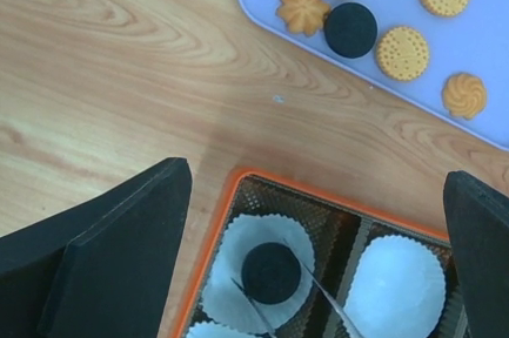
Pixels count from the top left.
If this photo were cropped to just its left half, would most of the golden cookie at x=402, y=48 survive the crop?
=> No.
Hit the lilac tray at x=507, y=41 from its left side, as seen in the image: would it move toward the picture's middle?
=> No.
